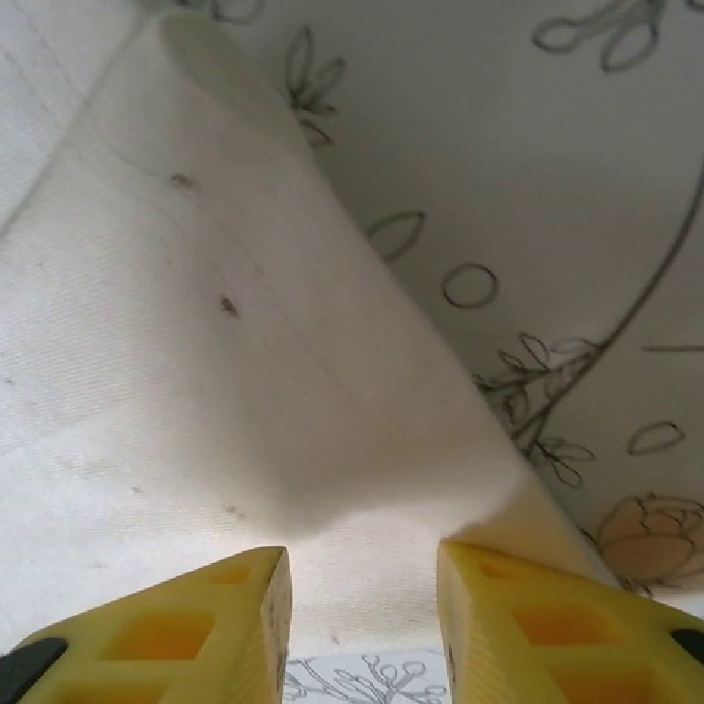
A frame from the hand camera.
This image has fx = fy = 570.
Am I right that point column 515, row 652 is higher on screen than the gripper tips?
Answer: No
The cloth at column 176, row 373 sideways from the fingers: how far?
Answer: Left 2.8 cm
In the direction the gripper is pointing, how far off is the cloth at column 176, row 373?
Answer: Around 0.6 cm
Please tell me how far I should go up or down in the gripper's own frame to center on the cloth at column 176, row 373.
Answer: Up 3.3 cm
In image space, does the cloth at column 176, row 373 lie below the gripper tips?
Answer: No
